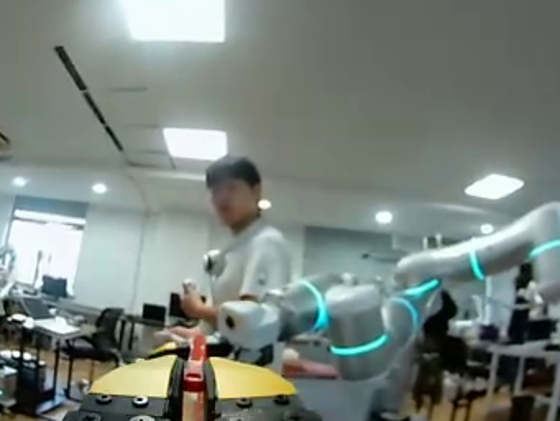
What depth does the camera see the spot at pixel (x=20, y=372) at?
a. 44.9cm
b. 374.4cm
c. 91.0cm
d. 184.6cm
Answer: d. 184.6cm
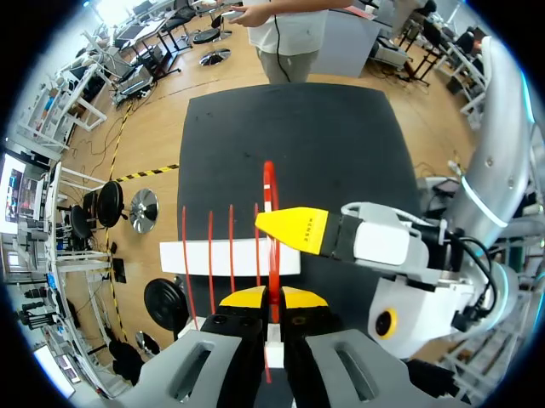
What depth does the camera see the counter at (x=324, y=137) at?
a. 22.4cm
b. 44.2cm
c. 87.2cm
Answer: b. 44.2cm
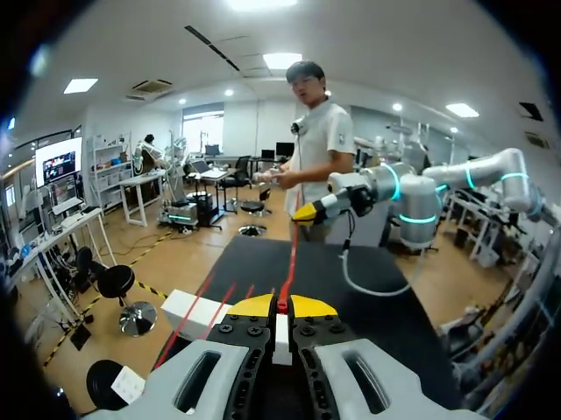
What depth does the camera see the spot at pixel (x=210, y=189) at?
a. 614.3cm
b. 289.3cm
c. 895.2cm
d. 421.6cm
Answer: d. 421.6cm
